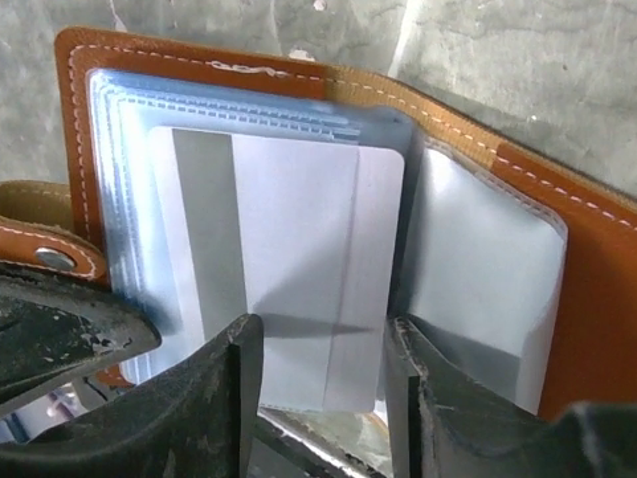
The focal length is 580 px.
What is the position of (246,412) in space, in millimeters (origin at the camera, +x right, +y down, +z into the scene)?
(-15, 37, 121)

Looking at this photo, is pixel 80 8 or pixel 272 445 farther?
pixel 272 445

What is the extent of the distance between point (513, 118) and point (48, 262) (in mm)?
115

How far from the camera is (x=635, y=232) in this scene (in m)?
0.097

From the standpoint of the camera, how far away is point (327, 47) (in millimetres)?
133

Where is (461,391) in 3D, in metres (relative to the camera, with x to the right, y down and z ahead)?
(0.023, 0.024, 0.090)

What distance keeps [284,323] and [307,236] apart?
2.8cm

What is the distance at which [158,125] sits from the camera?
12.3 centimetres

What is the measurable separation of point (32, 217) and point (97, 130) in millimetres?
44

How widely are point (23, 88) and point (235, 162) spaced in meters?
0.194

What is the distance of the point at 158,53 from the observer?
0.123m

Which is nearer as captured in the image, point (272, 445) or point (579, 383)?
point (579, 383)

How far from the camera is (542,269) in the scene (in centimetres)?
10.6

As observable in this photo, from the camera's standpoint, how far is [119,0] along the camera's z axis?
0.186 metres

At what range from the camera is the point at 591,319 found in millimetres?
111

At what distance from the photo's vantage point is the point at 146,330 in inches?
6.00

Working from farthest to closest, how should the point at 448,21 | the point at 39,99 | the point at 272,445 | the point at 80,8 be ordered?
the point at 39,99 → the point at 272,445 → the point at 80,8 → the point at 448,21

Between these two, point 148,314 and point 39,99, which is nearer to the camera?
point 148,314

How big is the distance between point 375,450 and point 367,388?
0.045 meters

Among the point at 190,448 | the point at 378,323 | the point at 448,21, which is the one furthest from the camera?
the point at 378,323

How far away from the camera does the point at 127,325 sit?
151mm

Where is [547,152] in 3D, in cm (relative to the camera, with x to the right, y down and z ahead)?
(4.3, -1.6, 10.6)

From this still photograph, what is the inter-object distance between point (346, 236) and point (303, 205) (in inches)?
0.47
